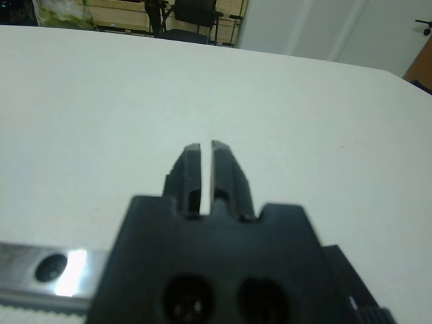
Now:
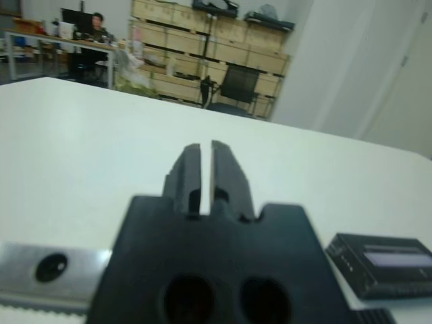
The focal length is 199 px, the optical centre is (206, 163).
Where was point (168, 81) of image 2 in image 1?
[107, 6]
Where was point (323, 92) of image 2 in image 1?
[295, 3]
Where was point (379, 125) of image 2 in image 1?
[355, 41]
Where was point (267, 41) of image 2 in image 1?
out of view
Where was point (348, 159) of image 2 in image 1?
[292, 81]
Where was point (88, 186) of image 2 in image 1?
out of view
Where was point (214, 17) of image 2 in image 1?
out of view
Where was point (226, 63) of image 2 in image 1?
out of view
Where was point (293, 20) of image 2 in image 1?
out of view
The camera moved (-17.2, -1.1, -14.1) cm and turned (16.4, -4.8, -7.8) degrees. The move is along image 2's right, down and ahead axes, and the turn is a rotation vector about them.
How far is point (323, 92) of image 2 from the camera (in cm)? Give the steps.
In image 1: (295, 3)
Lens distortion: small
Without the rotation = (295, 3) rotated by (-16.4, 4.8, 7.8) degrees = (315, 89)
Parallax in x = 315 - 323 = -8 px, too small to triangulate
Depth ≈ 281.0 cm
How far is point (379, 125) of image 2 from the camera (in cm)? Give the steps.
In image 1: (355, 41)
Lens distortion: small
Without the rotation = (355, 41) rotated by (-16.4, 4.8, 7.8) degrees = (375, 124)
Parallax in x = 375 - 379 = -4 px, too small to triangulate
Depth ≈ 265.4 cm
